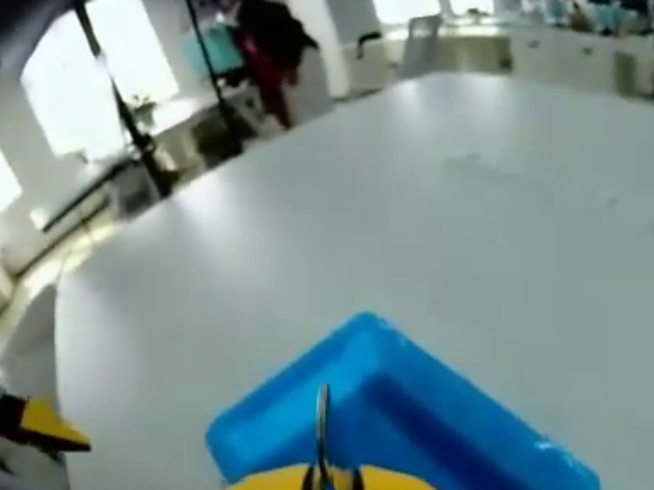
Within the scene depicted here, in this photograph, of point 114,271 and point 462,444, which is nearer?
point 462,444

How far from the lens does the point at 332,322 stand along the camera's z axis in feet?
0.955

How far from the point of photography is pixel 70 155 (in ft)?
9.369

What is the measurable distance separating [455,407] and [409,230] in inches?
8.74

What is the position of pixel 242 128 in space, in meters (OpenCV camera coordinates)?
(-0.524, -0.741, 2.152)

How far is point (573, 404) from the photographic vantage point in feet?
0.568

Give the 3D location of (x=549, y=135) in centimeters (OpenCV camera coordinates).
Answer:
(35.3, -18.8, 48.5)

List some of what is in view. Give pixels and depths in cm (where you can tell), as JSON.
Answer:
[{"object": "metal tweezers", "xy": [322, 441]}, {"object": "container", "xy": [464, 450], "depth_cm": 17.1}]

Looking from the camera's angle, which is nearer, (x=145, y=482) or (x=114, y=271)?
(x=145, y=482)

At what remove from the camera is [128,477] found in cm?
20.8

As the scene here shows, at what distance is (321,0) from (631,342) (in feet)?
11.817

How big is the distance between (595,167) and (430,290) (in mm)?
324

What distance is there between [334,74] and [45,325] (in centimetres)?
328.7

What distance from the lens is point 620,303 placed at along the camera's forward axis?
21.7 cm

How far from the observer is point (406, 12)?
3499 millimetres

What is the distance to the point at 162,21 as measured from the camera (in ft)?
9.420

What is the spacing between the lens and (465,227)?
34.8 cm

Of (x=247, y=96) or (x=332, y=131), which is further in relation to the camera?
(x=247, y=96)
